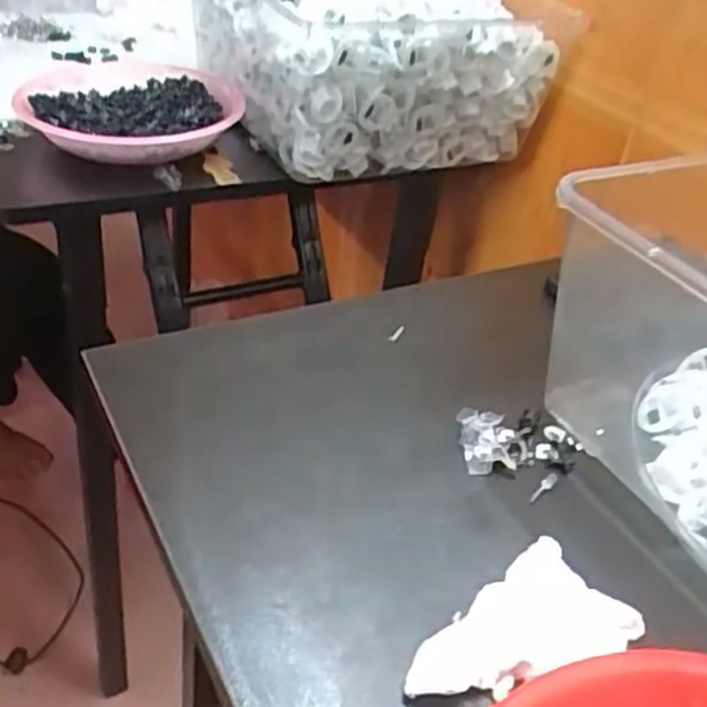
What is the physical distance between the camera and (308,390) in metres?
0.477

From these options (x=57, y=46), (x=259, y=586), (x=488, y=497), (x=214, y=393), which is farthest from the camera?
(x=57, y=46)

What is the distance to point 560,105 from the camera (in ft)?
2.402

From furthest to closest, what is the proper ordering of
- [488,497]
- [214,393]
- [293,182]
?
[293,182] > [214,393] > [488,497]

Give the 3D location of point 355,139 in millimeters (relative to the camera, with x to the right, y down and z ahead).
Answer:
(2, -180, 662)

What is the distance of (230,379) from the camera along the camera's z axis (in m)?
0.484

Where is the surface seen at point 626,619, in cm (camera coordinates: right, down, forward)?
(12.1, 11.8, 35.9)

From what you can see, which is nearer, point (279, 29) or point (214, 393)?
point (214, 393)

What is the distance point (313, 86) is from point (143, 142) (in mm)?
138

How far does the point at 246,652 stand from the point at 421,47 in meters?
0.482

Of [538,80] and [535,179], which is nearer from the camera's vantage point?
[538,80]

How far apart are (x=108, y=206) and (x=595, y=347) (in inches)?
15.34

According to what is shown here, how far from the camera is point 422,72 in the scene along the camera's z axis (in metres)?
0.642

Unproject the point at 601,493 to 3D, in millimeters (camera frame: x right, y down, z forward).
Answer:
(132, 74, 427)

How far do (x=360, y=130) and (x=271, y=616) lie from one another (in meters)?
0.437

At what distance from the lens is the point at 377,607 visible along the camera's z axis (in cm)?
34.9

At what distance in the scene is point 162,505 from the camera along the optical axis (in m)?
0.387

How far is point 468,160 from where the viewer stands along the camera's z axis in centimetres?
74.4

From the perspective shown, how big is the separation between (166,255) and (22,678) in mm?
666

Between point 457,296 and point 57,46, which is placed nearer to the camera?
point 457,296

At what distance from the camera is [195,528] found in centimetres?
37.9

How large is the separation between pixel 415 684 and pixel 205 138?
18.31 inches

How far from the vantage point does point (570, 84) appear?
0.715m
